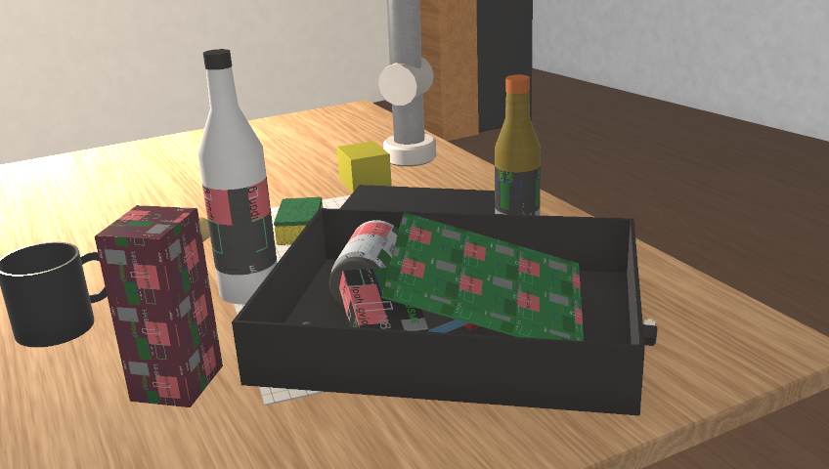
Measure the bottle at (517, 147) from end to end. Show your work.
Actual span ≈ 18.0 cm
Opposite edges: (517, 75), (517, 214)
Apparent span = 214 - 75 = 139 px
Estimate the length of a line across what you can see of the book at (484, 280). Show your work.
Actual span ≈ 21.6 cm
Opposite edges: (392, 254), (581, 309)
Apparent span = sqrt((581 - 392)^2 + (309 - 254)^2) = 197 px
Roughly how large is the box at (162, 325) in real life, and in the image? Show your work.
Actual span ≈ 20.3 cm
Opposite edges: (143, 205), (175, 406)
Apparent span = sqrt((175 - 143)^2 + (406 - 205)^2) = 204 px
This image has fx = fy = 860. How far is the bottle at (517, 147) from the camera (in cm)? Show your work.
Depth = focal length * actual span / apparent span = 860 * 18.0 / 139 = 111.4 cm
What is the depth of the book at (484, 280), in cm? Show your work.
Depth = focal length * actual span / apparent span = 860 * 21.6 / 197 = 94.3 cm
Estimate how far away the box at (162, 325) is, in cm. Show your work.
Depth = focal length * actual span / apparent span = 860 * 20.3 / 204 = 85.6 cm
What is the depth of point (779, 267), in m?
2.84
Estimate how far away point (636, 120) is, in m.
4.39
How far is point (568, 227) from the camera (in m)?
1.06
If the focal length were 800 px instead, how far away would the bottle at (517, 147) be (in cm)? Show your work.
Depth = focal length * actual span / apparent span = 800 * 18.0 / 139 = 103.6 cm
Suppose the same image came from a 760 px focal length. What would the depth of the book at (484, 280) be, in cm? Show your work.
Depth = focal length * actual span / apparent span = 760 * 21.6 / 197 = 83.3 cm
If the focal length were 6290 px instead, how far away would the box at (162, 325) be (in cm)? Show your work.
Depth = focal length * actual span / apparent span = 6290 * 20.3 / 204 = 625.9 cm
